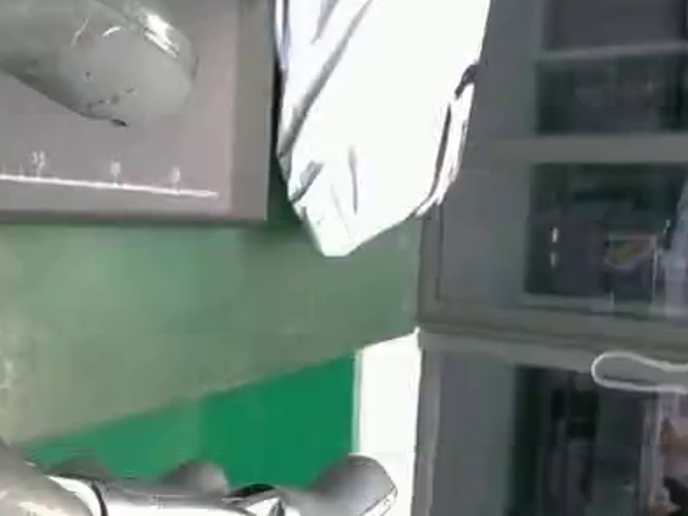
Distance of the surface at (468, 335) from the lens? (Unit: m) 2.492
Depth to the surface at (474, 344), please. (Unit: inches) 97.8
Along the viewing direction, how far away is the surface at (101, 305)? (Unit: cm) 41.0
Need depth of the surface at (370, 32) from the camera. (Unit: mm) 507
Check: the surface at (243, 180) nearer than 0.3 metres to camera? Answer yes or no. no
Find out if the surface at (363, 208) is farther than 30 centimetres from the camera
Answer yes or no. yes
